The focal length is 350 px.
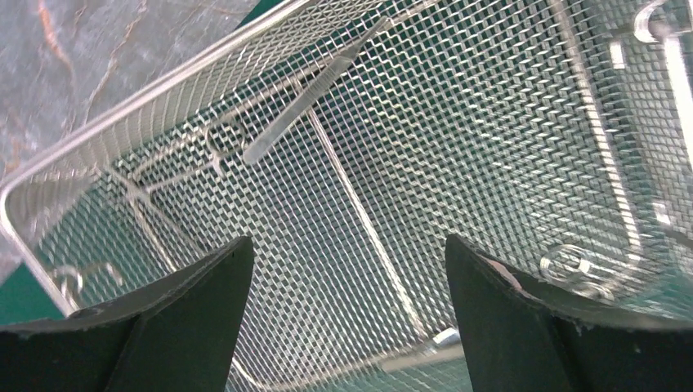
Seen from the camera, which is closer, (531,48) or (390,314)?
(531,48)

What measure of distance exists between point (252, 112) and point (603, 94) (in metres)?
0.21

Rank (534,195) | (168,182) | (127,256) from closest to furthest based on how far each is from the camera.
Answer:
(534,195) → (168,182) → (127,256)

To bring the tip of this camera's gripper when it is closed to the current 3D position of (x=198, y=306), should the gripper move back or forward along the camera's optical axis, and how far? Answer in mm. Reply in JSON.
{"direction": "back", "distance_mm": 56}

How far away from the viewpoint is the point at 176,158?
0.806ft

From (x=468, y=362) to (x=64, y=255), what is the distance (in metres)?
0.32

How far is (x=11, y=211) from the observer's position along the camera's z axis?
0.659ft

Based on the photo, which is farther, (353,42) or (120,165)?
(120,165)

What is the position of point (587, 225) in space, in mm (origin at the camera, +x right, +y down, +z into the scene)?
(149, 18, 222)

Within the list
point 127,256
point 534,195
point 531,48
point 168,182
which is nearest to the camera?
point 531,48

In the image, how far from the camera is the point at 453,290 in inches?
5.32

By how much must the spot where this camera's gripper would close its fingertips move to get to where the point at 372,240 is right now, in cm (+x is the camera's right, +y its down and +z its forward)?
(1.6, 1.2, 9.7)

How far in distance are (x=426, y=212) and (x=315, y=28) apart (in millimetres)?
131

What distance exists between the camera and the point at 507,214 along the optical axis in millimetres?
227

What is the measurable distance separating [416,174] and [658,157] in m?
0.13

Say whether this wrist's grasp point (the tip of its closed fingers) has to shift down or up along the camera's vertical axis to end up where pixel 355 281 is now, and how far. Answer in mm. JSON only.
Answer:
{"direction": "down", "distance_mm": 43}

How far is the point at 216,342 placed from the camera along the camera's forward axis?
105mm

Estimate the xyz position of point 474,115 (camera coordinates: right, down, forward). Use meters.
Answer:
(0.074, -0.049, 0.213)

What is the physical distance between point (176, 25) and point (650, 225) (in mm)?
326

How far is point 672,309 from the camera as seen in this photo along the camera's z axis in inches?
9.14

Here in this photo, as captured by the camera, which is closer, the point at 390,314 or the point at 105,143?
the point at 105,143

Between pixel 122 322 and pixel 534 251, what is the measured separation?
233 mm

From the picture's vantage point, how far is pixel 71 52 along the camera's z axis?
240 mm

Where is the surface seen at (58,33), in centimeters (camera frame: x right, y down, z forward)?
(-19.9, -11.1, 23.8)

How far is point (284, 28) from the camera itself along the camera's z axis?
6.58 inches

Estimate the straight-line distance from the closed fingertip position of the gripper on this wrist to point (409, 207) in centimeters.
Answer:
9.6

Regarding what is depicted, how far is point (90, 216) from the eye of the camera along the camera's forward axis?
26.2cm
